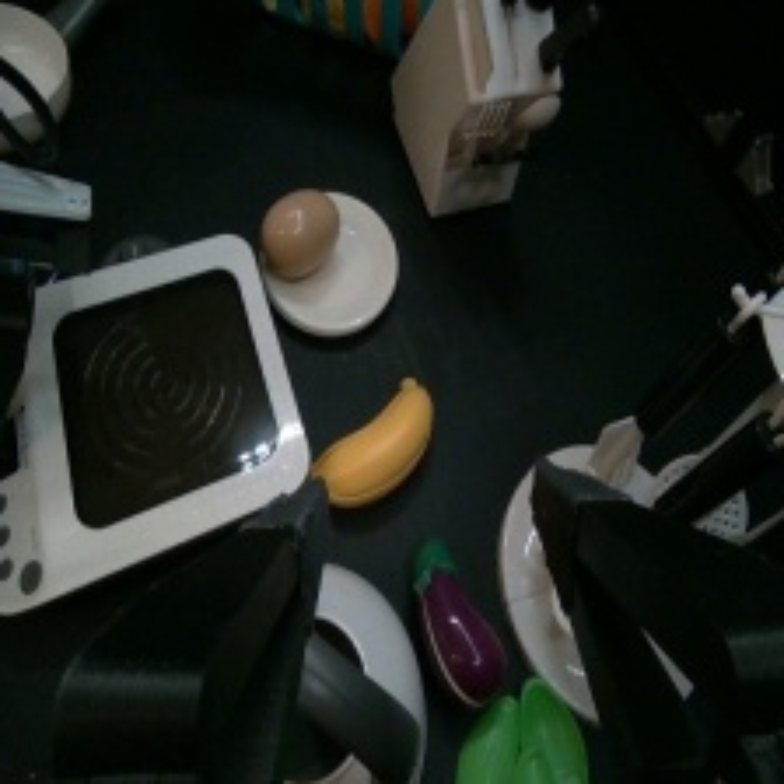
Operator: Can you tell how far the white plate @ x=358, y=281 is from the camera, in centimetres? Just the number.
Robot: 43.3
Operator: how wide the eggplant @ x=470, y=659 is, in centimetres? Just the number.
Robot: 3.3
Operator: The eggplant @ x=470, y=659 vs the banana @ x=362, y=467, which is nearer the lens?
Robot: eggplant
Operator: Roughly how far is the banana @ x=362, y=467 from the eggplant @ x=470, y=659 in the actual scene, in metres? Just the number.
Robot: 0.114
